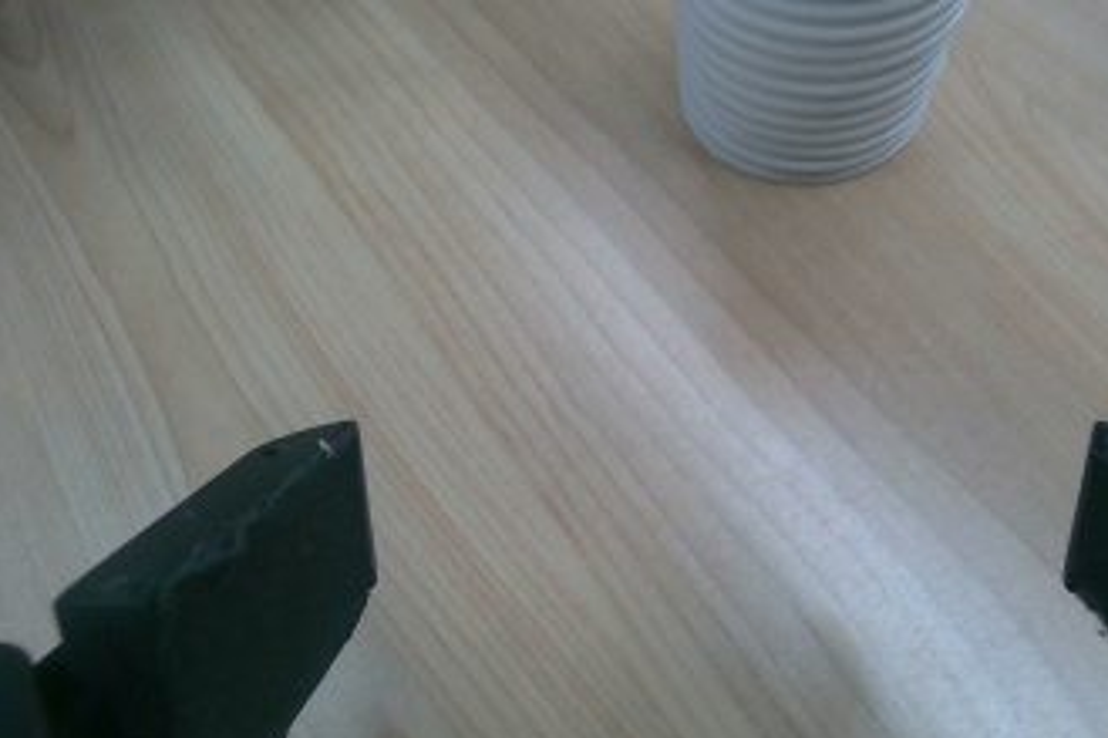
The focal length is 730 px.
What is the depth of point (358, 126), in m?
0.222
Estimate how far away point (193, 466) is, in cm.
18.0
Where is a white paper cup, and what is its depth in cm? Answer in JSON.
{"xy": [809, 75], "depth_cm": 16.8}
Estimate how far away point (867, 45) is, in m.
0.161
